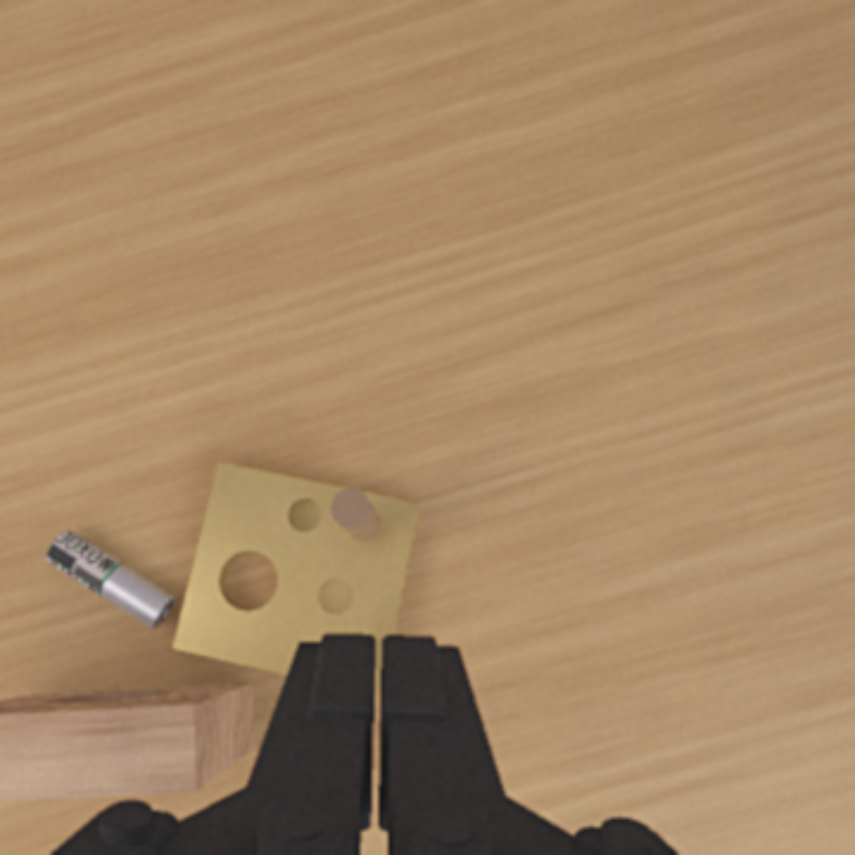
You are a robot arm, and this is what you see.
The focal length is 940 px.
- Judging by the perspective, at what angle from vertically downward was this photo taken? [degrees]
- 11 deg
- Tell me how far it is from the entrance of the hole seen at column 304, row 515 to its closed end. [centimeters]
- 0.9cm
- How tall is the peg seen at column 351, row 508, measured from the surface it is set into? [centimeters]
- 5.2cm
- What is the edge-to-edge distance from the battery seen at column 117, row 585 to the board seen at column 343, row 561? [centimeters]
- 0.5cm
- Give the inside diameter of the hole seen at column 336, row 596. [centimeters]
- 1.3cm
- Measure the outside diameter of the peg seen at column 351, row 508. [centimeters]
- 1.3cm
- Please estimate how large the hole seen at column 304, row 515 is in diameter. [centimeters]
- 1.3cm
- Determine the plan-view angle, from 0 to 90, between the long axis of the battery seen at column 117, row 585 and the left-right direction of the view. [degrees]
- 30 deg
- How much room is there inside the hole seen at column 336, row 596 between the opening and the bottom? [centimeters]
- 0.4cm
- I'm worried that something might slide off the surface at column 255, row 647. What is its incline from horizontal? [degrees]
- 0 deg
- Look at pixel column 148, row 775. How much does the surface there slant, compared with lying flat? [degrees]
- 0 deg
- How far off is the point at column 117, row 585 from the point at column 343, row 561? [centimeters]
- 8.4cm
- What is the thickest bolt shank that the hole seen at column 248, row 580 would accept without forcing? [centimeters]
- 2.2cm
